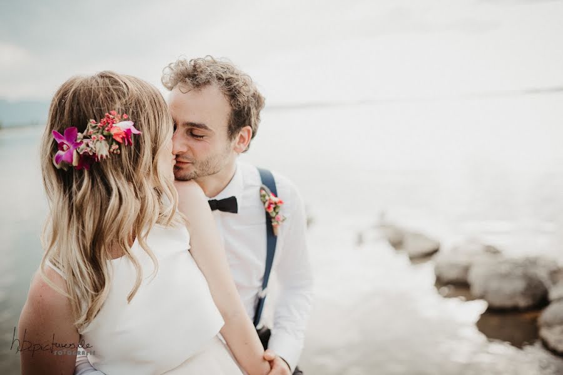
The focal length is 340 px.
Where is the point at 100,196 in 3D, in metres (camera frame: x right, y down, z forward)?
(-0.67, 0.03, 1.26)

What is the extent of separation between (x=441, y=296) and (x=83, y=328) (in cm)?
475

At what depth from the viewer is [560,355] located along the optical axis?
11.2 ft

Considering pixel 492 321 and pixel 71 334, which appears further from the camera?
pixel 492 321

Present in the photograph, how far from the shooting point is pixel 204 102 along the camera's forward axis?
1.96 m

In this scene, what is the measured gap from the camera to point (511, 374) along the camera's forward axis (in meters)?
3.39

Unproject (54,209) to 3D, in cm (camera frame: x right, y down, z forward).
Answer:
(-84, 8, 126)

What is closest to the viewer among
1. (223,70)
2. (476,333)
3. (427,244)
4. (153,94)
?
(153,94)

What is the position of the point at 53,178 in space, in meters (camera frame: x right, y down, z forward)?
(-0.85, -0.03, 1.27)

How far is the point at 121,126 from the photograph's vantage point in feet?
3.97

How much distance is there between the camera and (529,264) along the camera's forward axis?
4.32 meters

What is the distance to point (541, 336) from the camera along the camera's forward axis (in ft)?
12.0

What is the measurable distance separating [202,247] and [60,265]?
21.1 inches

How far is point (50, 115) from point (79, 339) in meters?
0.82

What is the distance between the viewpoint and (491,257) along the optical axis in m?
4.88

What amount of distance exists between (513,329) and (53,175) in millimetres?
4681

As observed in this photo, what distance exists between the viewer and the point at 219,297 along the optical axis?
152 centimetres

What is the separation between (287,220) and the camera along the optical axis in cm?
225

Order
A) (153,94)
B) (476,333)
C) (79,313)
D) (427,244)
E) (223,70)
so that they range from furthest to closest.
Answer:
(427,244) > (476,333) > (223,70) > (153,94) > (79,313)

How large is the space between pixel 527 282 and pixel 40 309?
4.88 meters

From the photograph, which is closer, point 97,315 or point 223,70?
point 97,315

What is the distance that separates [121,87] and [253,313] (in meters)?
1.54

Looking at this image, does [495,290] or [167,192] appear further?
[495,290]
